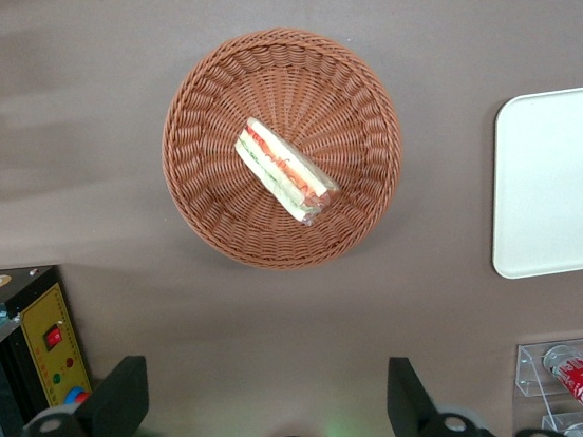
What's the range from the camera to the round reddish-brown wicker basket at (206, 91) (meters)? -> 0.504
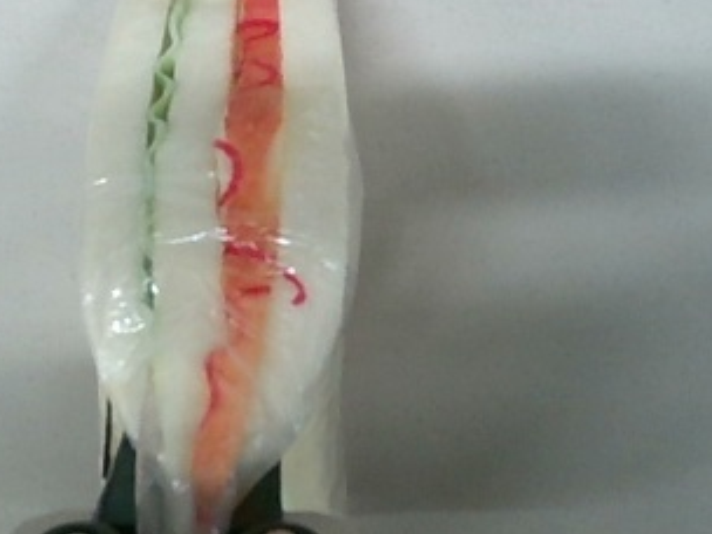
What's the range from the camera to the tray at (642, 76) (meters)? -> 0.235
